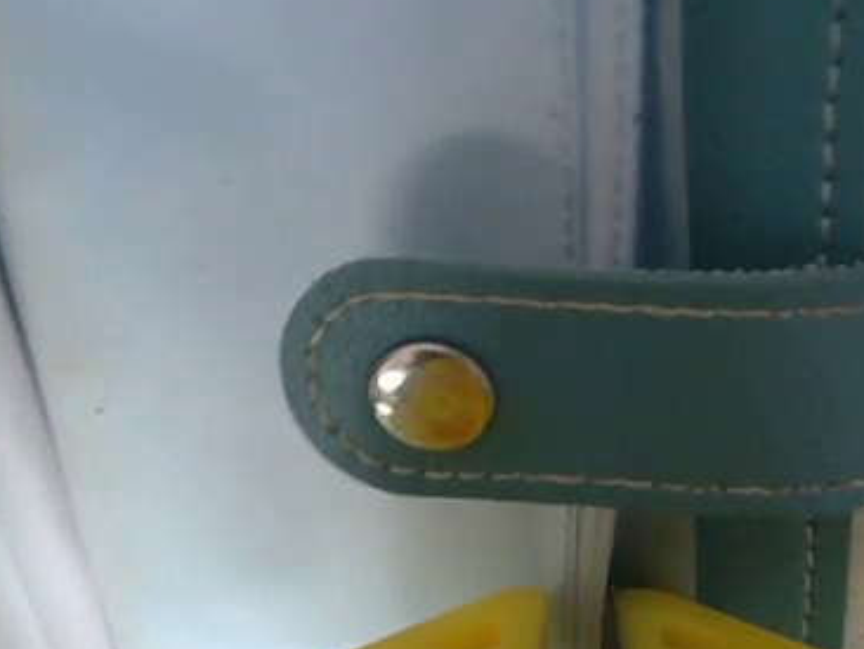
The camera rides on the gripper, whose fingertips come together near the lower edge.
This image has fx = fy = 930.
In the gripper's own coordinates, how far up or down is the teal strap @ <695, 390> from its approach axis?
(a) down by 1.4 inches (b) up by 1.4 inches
(b) up by 1.4 inches
